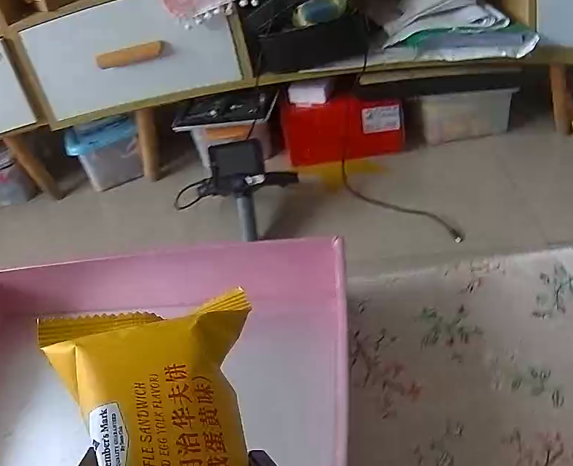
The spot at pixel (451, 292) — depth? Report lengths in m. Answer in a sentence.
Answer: The scene depth at the spot at pixel (451, 292) is 0.319 meters.
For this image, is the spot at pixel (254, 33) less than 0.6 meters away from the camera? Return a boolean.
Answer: false
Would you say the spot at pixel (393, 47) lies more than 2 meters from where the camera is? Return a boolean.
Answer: false
